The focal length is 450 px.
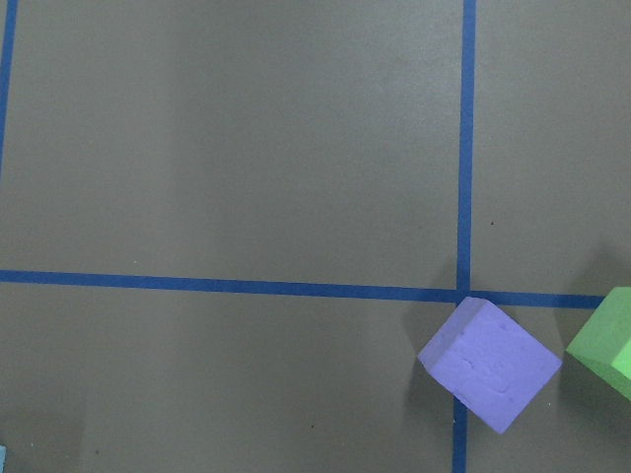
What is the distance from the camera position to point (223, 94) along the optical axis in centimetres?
37.9

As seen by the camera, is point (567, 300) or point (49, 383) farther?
point (49, 383)

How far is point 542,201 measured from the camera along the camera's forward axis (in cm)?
34.9

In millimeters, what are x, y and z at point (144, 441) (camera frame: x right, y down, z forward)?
(-136, 164, 360)

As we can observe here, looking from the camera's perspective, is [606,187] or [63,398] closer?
[606,187]

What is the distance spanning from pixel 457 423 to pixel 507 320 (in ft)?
0.336

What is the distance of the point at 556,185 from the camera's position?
350 millimetres

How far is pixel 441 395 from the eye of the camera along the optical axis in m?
0.343

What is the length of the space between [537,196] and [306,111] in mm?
194

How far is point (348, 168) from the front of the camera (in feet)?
1.197

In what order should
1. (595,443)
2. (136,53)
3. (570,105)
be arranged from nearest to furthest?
(595,443), (570,105), (136,53)

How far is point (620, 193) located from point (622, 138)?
0.141 feet

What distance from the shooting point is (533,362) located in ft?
0.931

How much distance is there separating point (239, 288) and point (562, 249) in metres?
0.251

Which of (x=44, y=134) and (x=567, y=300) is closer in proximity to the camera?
(x=567, y=300)

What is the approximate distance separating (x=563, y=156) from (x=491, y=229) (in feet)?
0.260

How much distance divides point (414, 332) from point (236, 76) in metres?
0.253

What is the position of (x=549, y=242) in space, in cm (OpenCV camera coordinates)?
(17.8, 0.6, 34.6)

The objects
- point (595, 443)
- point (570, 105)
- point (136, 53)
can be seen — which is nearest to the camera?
point (595, 443)

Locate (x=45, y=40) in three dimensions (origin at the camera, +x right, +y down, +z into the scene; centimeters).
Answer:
(-23.7, -17.1, 39.8)

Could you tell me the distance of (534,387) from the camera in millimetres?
282

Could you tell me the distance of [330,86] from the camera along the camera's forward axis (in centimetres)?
37.2

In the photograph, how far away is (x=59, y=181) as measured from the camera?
385 millimetres
